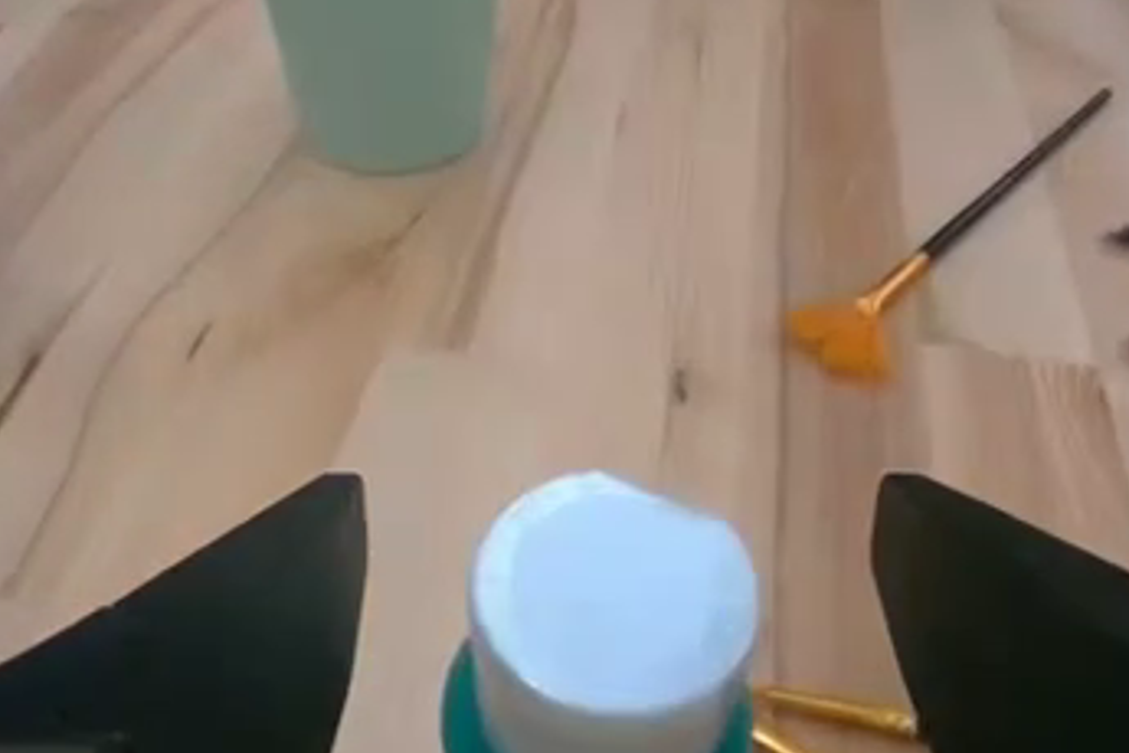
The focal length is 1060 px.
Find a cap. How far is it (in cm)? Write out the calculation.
Location: (613, 574)
Edges: (473, 622), (743, 674)
Span in the image = √((743 − 473)² + (674 − 622)²) = 275 px
Physical span ≈ 2.4 cm
Depth = focal length × physical span ÷ span in the image = 1060 × 2.4 ÷ 275 = 9.3 cm
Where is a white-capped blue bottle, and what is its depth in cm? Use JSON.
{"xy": [597, 672], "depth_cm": 9.1}
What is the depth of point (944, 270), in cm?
28.8
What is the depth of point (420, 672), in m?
0.20
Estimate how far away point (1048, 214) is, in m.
0.31
